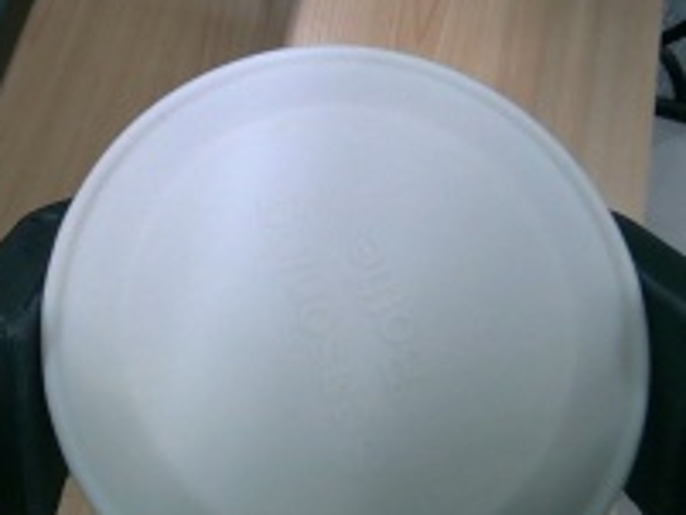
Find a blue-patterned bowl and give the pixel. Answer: I can't tell, because I don't see any blue-patterned bowl.
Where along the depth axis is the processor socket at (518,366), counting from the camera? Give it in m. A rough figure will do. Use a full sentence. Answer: I'd need a view that shows the processor socket, and this one doesn't.
